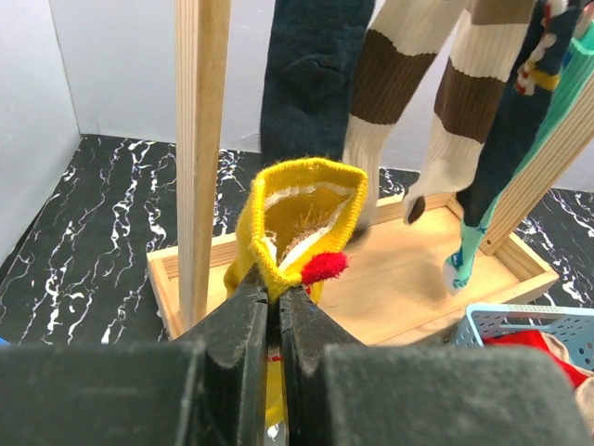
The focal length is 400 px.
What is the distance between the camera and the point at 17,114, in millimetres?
547 mm
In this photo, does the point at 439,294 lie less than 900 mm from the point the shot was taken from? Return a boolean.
true
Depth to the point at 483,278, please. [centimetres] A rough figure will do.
66 cm
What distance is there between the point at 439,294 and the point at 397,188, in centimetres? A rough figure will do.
26 cm
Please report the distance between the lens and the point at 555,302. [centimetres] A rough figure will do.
66 cm
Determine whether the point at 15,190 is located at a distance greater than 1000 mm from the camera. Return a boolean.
false
